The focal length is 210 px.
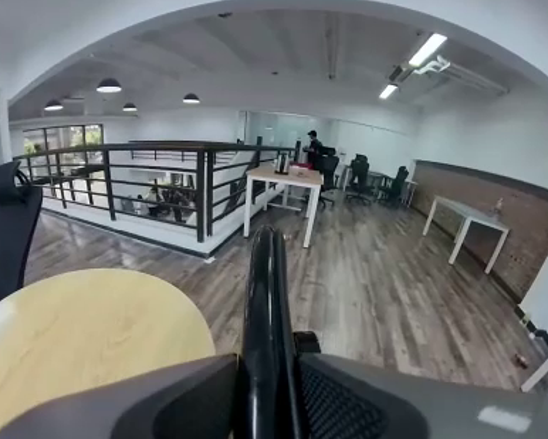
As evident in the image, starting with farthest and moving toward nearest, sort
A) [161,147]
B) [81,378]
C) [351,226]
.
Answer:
[351,226]
[161,147]
[81,378]

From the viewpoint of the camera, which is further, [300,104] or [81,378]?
[300,104]

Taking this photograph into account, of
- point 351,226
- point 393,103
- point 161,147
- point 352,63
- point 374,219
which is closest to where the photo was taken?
point 161,147

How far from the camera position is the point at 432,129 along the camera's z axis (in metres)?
4.851

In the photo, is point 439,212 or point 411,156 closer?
point 439,212

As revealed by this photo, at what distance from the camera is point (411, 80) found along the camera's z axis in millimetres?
4316

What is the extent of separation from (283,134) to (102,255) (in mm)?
5243

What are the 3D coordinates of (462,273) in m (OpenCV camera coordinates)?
(2.535, 0.635, 2.292)

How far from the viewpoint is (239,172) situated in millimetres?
2942

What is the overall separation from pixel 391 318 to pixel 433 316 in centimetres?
47.5

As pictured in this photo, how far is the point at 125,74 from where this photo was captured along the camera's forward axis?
15.111ft

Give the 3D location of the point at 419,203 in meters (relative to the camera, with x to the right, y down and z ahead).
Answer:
(3.873, -0.510, 5.172)

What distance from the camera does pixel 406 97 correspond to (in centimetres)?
512.9

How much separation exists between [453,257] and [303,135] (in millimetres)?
4613

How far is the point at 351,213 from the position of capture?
410.1cm

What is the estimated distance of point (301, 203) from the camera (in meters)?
4.085

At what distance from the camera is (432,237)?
3.511 meters

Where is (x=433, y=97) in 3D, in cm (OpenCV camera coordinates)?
(406.3, -326.0, 454.7)

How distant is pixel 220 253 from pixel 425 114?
6.804m

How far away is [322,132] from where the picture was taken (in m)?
5.705

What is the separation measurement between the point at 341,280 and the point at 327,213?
212.7 cm

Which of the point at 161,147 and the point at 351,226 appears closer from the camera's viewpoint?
the point at 161,147

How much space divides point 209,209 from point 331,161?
2753 millimetres
